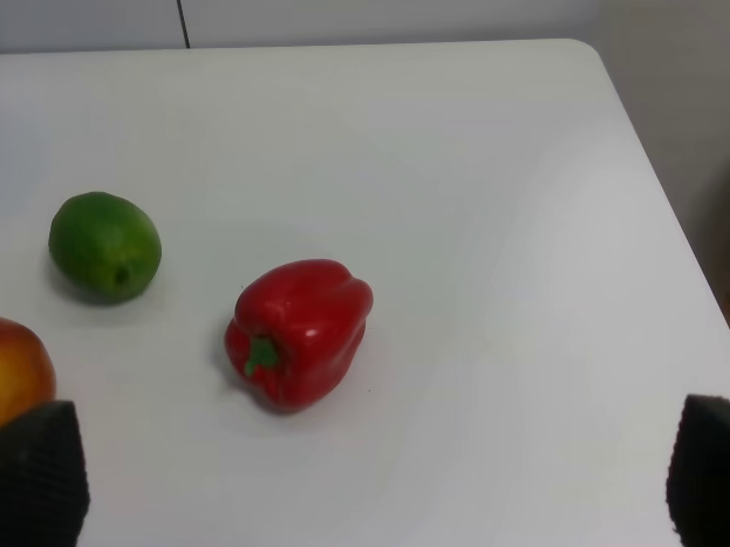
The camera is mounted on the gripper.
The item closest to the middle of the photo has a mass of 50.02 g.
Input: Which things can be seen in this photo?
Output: A red bell pepper, a green rounded fruit or vegetable, part of a reddish-orange round fruit, a white tabletop and two black gripper fingers.
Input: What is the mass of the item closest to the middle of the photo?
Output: 50.02 g
Input: distance from camera to point <447, 180> (centimetres)?
Output: 54.7
Input: What's the z-distance of the spot near <16, 371> from the camera (centimetres)?
Output: 36.3
Input: Can you tell me which is farther away, point <587, 237> or point <533, 440>?
Output: point <587, 237>
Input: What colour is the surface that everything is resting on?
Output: White
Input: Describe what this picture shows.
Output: A gripper's view of a white table with a red bell pepper near the middle, a green rounded item to its left and a reddish-orange fruit cut off by the left edge.
